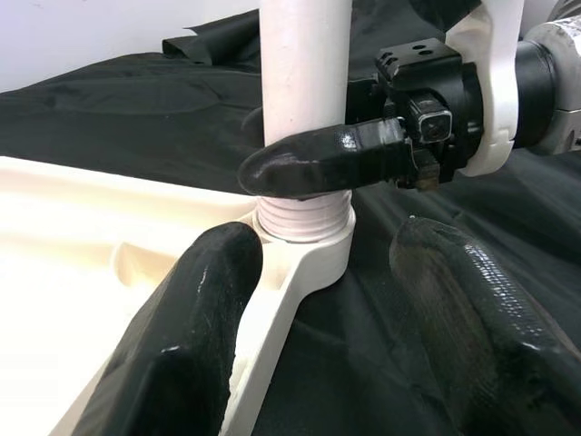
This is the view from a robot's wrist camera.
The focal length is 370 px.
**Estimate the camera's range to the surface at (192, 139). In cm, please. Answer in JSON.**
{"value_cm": 37}

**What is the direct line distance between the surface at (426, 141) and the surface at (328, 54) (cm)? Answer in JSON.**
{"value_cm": 5}

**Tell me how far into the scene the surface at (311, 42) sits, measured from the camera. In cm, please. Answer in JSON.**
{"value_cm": 14}

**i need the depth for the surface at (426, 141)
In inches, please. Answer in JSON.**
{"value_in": 6}

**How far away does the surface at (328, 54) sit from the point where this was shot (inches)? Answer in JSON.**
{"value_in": 6}

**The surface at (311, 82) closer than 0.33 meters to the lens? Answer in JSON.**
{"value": true}

